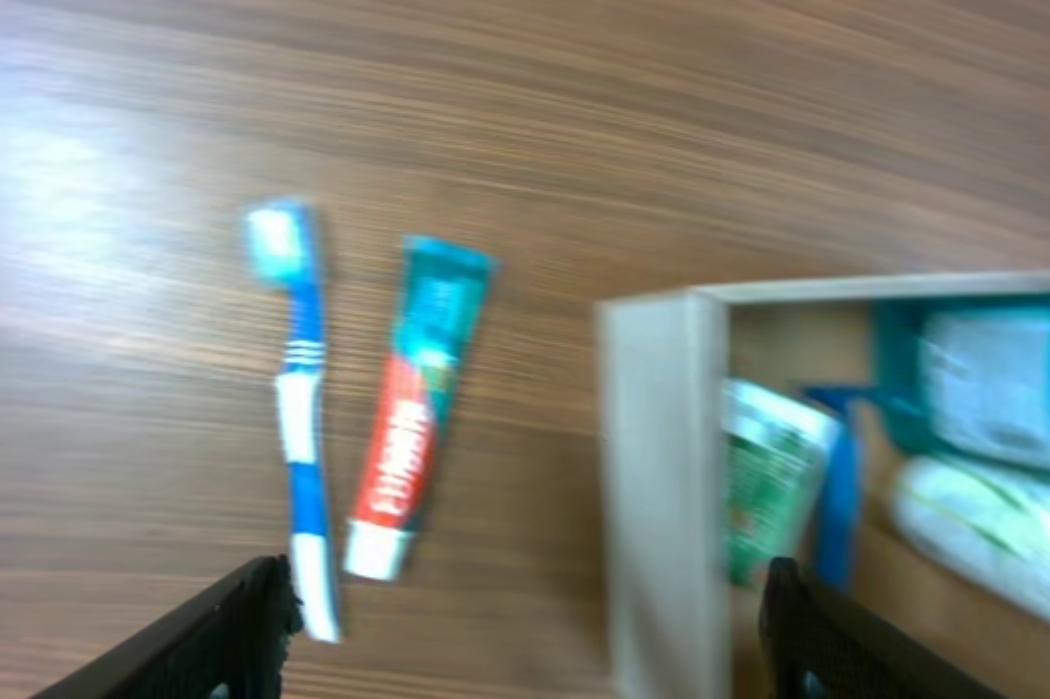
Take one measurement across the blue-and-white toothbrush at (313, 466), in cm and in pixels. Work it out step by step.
Physical span ~ 19.6 cm
Edges: (277, 199), (337, 639)
Span in pixels = sqrt((337 - 277)**2 + (639 - 199)**2) = 444 px
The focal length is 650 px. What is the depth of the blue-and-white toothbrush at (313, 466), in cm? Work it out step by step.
Distance = focal length * physical span / span in pixels = 650 * 19.6 / 444 = 28.7 cm
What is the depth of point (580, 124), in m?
0.30
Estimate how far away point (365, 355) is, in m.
0.29
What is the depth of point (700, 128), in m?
0.31
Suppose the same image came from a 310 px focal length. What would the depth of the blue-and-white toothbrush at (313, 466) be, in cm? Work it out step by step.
Distance = focal length * physical span / span in pixels = 310 * 19.6 / 444 = 13.7 cm
